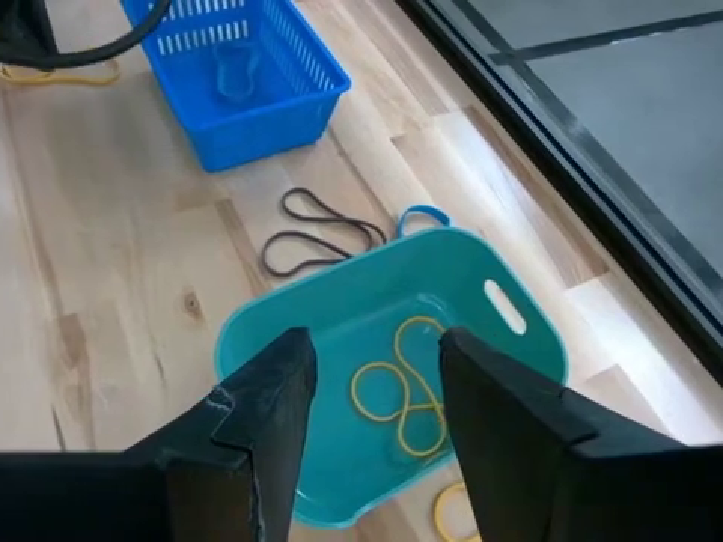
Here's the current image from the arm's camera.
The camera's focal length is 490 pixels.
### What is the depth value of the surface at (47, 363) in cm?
About 25.4 cm

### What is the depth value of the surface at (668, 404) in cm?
About 30.0 cm

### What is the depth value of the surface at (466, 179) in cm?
About 36.7 cm

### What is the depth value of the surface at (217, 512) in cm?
About 4.3 cm

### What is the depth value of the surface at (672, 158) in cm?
About 168.9 cm

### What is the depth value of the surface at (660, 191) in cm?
About 160.0 cm

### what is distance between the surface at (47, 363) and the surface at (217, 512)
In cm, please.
About 26.4 cm

